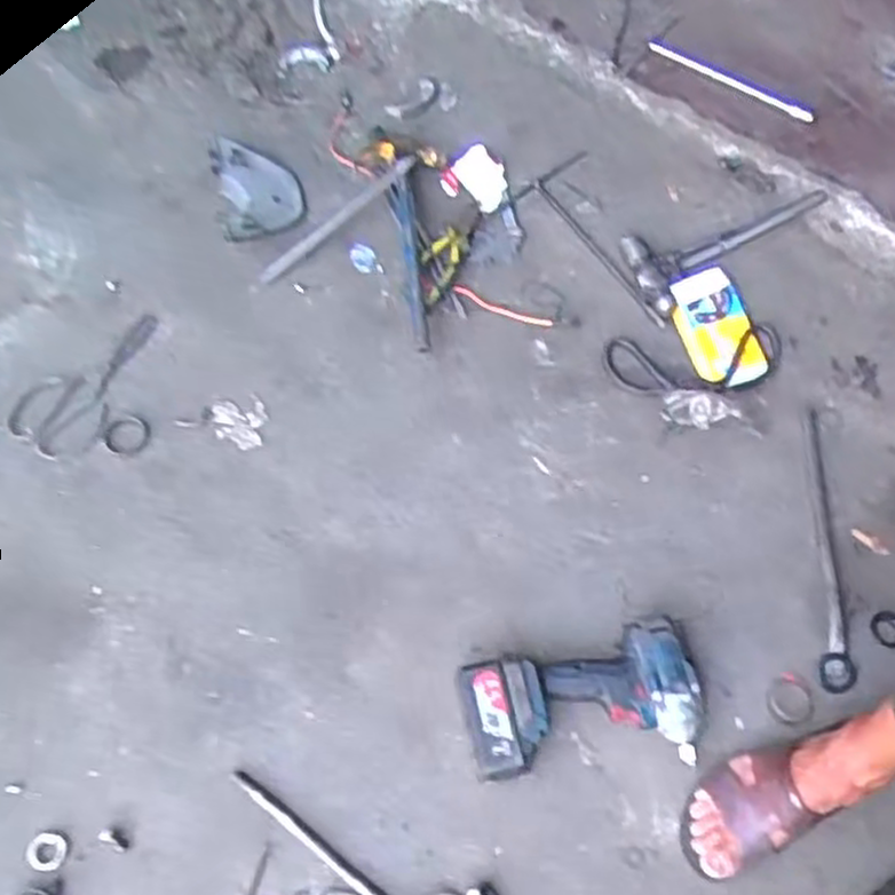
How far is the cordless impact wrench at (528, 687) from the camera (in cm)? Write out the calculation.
Edge pixels: (469, 740), (701, 681)
Real span across the line of sight: about 24.3 cm
Apparent span = sqrt((701 - 469)^2 + (740 - 681)^2) = 239 px
Focal length: about 890 px
Depth = focal length * real span / apparent span = 890 * 24.3 / 239 = 90.5 cm
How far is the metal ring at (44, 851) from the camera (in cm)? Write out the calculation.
Edge pixels: (25, 851), (69, 851)
Real span across the line of sight: about 4.4 cm
Apparent span = 69 - 25 = 44 px
Depth = focal length * real span / apparent span = 890 * 4.4 / 44 = 89.0 cm
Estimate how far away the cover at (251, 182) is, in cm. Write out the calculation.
Edge pixels: (232, 139), (233, 241)
Real span across the line of sight: about 14.5 cm
Apparent span = sqrt((233 - 232)^2 + (241 - 139)^2) = 102 px
Depth = focal length * real span / apparent span = 890 * 14.5 / 102 = 126.5 cm
